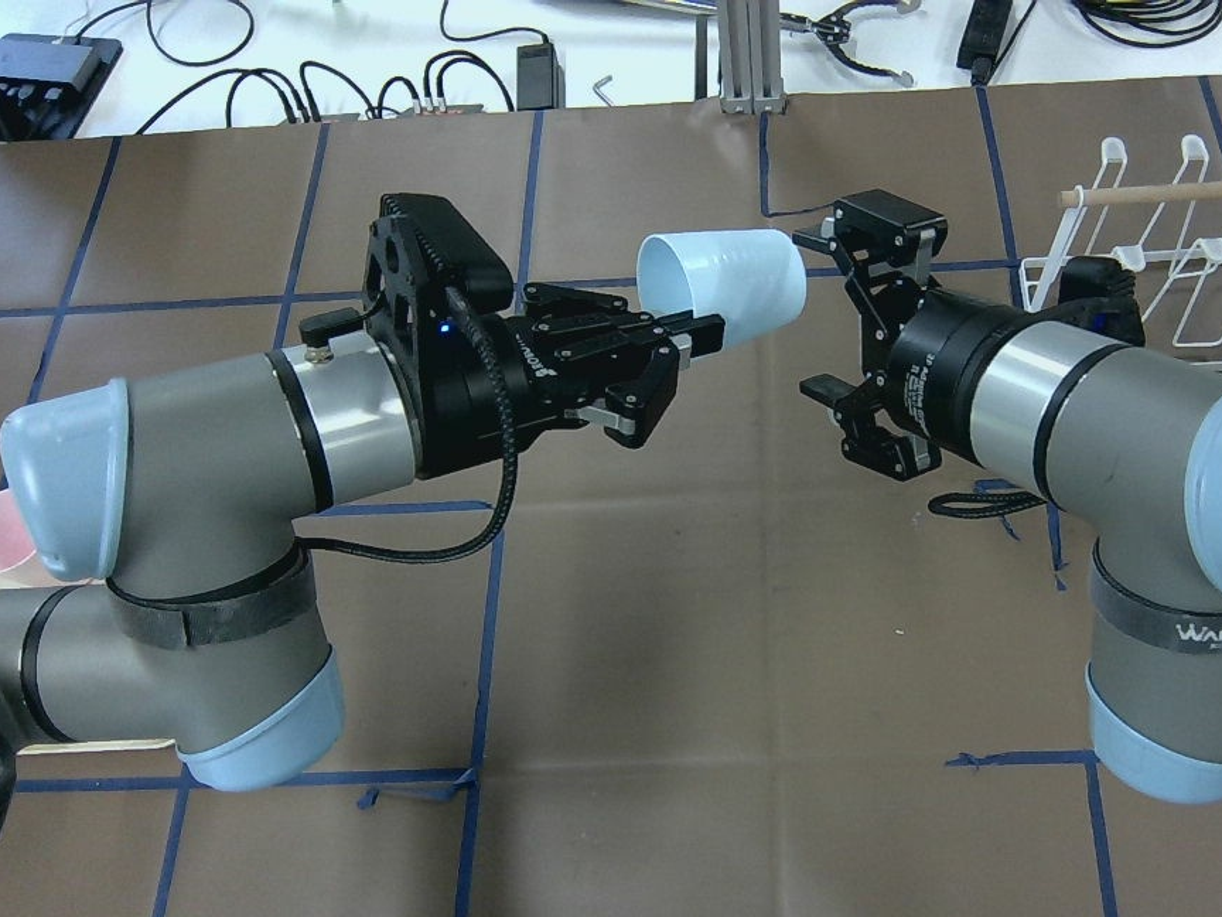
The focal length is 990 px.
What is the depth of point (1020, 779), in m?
0.771
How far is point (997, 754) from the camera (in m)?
0.780
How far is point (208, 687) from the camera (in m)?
0.436
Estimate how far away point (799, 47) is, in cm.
121.8
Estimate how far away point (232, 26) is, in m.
1.295
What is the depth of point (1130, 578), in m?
0.390
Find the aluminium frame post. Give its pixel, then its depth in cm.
(748, 62), 100.6 cm
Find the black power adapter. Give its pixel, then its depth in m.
(539, 78), 1.202 m
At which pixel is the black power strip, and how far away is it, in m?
(983, 29), 1.198 m
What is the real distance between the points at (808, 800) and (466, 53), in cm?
100.7
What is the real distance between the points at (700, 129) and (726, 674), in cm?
59.9
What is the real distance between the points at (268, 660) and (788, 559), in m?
0.484
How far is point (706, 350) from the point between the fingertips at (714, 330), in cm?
1.8
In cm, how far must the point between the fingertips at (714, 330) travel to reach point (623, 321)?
5.6
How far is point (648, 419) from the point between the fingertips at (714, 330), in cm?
9.0
